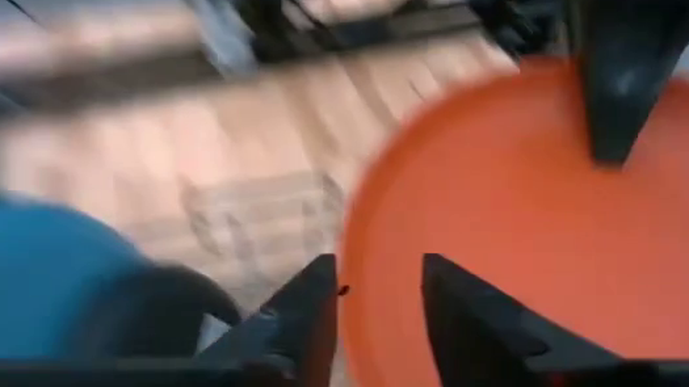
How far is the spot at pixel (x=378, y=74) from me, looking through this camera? ~61.9 cm
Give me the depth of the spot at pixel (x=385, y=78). ~61.7 cm
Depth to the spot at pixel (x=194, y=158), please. ~51.7 cm
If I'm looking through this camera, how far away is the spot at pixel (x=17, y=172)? ~48.0 cm
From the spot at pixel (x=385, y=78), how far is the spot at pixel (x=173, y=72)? ~29.0 cm
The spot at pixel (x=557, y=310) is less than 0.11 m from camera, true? Nope
